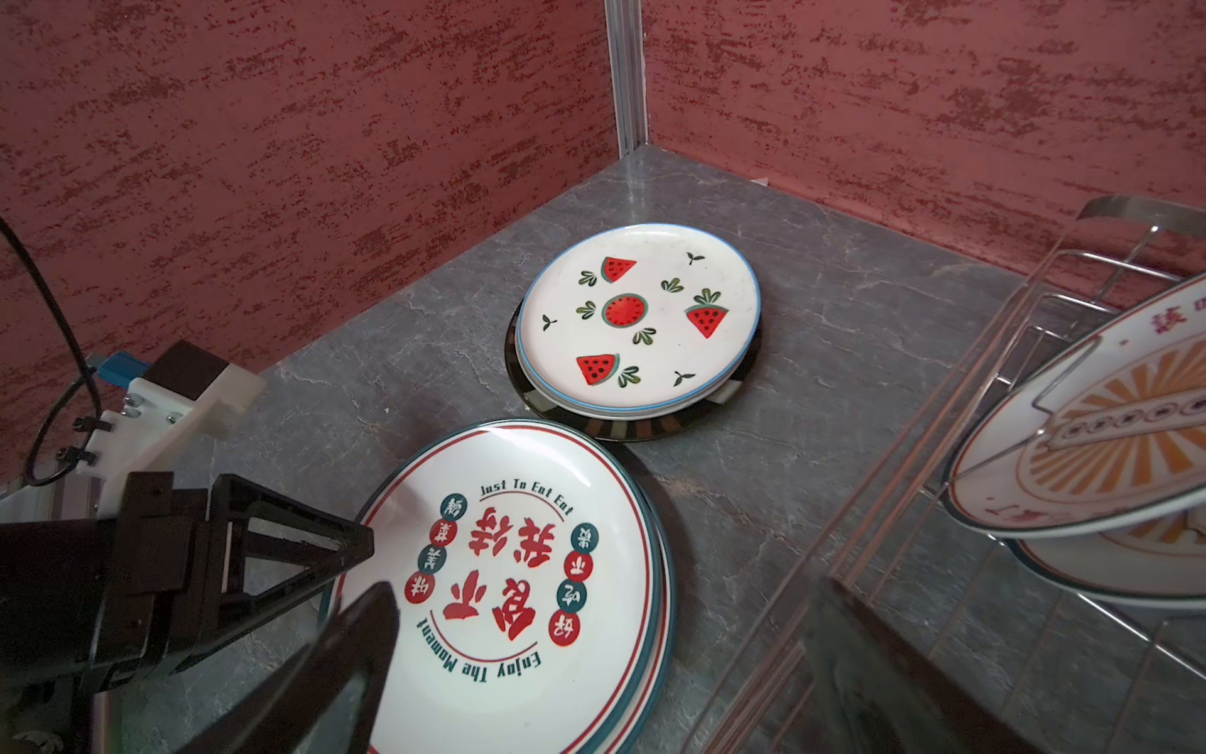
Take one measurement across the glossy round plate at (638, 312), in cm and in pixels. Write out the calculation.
Actual span: about 20.2 cm
Edges: (519, 321), (757, 321)
Span in the image = 757 - 519 = 238 px
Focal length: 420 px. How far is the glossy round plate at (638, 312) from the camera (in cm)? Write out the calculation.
Distance from the camera = focal length * actual span / span in the image = 420 * 20.2 / 238 = 35.6 cm
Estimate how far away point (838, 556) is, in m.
0.256
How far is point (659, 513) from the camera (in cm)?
29.3
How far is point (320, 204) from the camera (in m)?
0.459
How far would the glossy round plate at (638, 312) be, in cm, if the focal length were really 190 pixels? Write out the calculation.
Distance from the camera = focal length * actual span / span in the image = 190 * 20.2 / 238 = 16.1 cm
